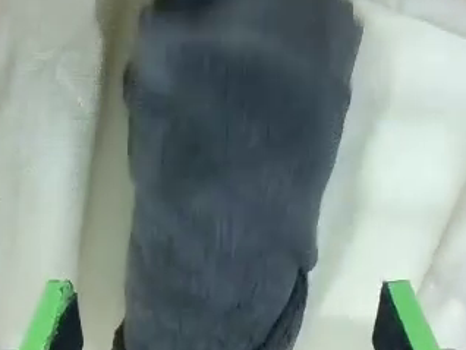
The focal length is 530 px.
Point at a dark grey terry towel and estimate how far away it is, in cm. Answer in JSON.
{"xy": [238, 75], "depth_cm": 15.3}
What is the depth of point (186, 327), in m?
0.189
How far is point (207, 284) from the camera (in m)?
0.182
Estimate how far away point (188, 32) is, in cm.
15.3
